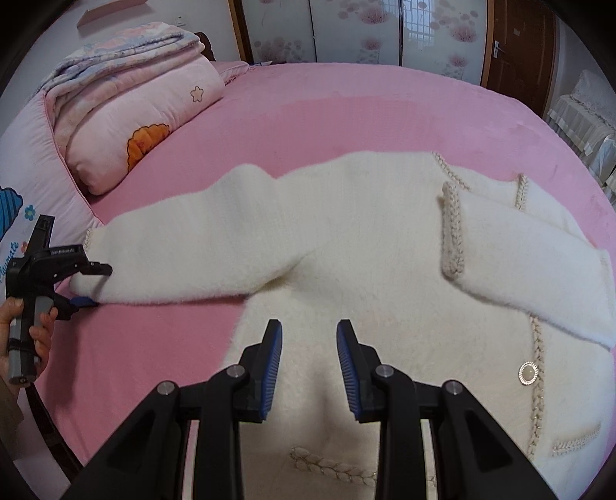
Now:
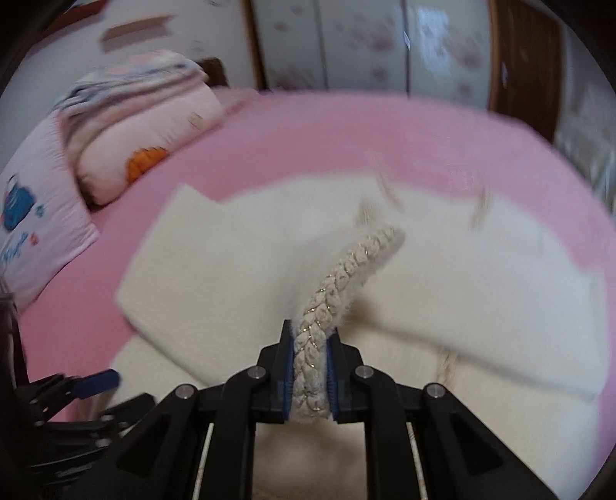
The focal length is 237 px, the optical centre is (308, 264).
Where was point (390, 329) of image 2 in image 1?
[495, 299]
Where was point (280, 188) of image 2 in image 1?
[343, 161]
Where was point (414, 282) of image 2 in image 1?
[497, 256]
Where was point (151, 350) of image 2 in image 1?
hidden
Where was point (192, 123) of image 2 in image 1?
[194, 96]
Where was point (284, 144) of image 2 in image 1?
[313, 114]
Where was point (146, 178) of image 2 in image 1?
[149, 159]
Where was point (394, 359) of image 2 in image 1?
[503, 324]
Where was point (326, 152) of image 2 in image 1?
[365, 124]
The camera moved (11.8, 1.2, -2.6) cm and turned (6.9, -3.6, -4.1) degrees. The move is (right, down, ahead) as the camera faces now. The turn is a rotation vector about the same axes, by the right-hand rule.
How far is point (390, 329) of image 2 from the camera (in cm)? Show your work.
Match in image 1: (495, 299)
Lens distortion: too large to triangulate
Depth ≈ 18.1 cm
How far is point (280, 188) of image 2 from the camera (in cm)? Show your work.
Match in image 1: (343, 161)
Lens distortion: too large to triangulate
Depth ≈ 33.8 cm
